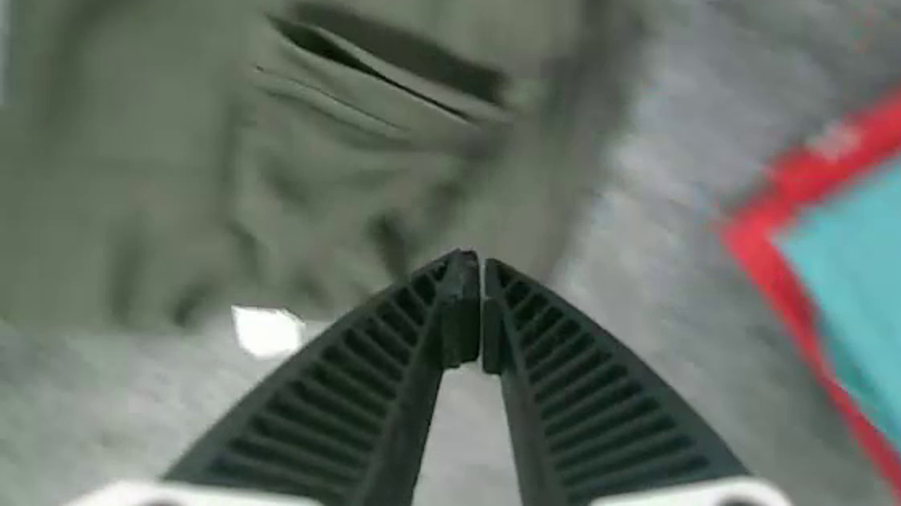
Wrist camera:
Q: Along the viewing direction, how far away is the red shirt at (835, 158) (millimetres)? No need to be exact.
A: 205 mm
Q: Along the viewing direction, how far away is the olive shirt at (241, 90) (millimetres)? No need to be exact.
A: 218 mm
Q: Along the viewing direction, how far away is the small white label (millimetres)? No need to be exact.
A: 235 mm
